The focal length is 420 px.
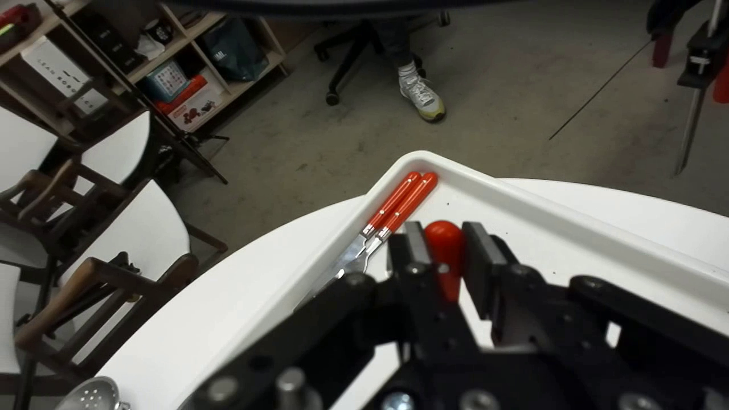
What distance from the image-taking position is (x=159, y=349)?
495 millimetres

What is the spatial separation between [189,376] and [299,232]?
200 mm

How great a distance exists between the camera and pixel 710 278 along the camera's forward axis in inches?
12.16

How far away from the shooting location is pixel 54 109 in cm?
172.4

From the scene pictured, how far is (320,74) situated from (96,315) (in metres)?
1.678

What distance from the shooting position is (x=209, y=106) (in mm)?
2070

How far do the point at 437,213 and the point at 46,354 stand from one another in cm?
93.2

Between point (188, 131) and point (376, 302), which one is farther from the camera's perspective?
point (188, 131)

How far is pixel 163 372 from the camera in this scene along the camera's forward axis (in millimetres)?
475

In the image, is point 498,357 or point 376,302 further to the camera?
point 376,302

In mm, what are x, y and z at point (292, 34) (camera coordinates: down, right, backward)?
(-941, -394, -2305)

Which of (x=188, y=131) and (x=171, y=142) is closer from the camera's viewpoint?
(x=171, y=142)

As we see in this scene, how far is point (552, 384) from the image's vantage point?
0.087 m

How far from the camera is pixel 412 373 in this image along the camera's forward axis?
9.1cm

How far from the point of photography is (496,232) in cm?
42.3

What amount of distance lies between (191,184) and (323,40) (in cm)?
101.3

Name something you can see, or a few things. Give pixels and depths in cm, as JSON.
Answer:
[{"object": "white box", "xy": [63, 75], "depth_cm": 158.7}]

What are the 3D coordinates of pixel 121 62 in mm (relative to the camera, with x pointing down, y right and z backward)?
(-608, -1036, -1789)
